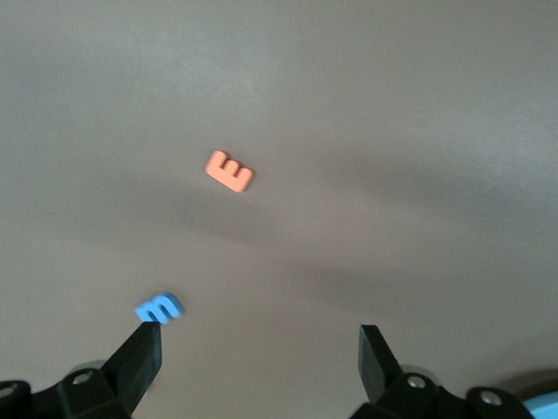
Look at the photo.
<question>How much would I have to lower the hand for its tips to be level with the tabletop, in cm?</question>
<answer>around 11.7 cm</answer>
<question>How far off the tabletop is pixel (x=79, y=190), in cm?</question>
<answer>around 0.0 cm</answer>
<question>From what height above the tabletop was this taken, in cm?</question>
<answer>around 25.8 cm</answer>
